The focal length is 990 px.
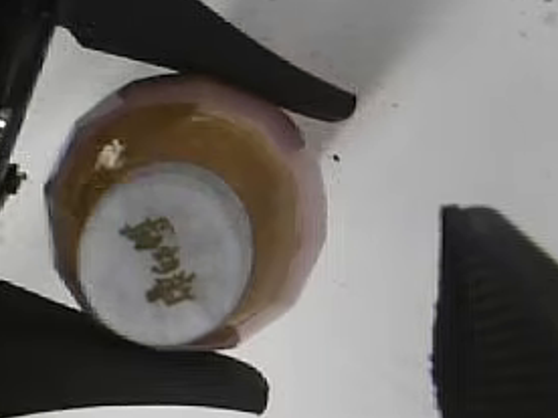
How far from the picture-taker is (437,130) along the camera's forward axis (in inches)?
14.99

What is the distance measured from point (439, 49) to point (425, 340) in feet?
0.364

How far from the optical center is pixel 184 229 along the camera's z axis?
16.4 centimetres

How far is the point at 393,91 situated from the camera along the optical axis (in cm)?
37.9

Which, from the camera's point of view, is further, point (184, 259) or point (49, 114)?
point (49, 114)

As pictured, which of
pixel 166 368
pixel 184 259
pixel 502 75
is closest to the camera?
pixel 184 259

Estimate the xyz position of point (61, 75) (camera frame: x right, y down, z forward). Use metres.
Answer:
(-0.084, -0.051, 0.376)

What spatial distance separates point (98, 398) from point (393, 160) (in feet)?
0.663

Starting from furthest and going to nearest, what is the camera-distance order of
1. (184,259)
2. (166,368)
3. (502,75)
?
(502,75), (166,368), (184,259)

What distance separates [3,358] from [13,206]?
0.195m

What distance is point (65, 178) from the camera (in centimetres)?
20.2

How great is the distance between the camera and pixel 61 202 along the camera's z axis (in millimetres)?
202

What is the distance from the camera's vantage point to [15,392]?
0.652 ft

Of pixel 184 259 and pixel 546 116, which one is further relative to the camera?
pixel 546 116

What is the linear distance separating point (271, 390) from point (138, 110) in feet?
0.697

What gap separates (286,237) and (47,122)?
7.70 inches

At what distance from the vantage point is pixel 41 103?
0.378 meters

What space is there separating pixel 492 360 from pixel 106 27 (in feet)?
0.412

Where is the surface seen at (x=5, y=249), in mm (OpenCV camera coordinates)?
(-106, 16, 385)

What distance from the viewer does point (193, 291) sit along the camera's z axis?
16.5 cm

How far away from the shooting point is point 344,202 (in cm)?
38.4

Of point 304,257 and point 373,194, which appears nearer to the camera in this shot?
point 304,257

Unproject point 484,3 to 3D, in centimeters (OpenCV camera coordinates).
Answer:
(7.8, -7.8, 37.4)
